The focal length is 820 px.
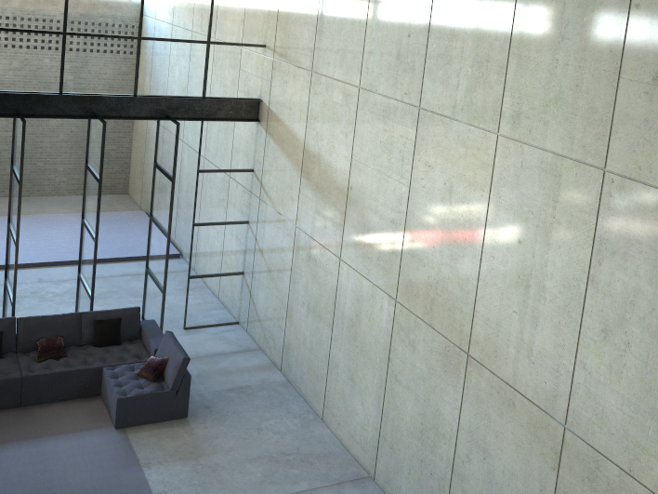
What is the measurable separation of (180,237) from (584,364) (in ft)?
36.8

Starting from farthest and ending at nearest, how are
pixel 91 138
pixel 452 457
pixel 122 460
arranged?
pixel 91 138
pixel 122 460
pixel 452 457

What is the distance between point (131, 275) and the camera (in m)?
15.8

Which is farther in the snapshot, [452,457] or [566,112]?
[452,457]

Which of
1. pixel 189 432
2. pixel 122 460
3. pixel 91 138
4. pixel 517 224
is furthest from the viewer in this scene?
pixel 91 138

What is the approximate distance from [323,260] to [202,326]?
3.49m

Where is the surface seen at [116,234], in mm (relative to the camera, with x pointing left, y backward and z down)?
(4492, -17589, -275)

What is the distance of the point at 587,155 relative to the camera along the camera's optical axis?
6.88m

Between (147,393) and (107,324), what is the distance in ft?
5.02

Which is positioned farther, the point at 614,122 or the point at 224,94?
the point at 224,94

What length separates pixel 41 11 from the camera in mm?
11138

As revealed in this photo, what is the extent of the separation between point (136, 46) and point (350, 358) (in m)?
5.49

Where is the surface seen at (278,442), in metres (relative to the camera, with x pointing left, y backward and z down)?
(0.64, -11.06, 2.43)

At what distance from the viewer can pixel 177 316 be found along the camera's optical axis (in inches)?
563

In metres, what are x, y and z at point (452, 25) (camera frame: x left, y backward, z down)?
(-1.31, -8.40, -2.33)

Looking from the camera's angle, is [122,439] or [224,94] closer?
[122,439]

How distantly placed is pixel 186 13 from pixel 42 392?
5.64m

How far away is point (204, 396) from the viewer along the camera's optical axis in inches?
470

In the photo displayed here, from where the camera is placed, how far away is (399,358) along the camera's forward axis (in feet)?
32.2

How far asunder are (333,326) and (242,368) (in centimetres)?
221

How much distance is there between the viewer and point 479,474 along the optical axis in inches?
339

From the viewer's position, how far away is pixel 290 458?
10.8 metres

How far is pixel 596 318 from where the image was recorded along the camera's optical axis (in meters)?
6.99
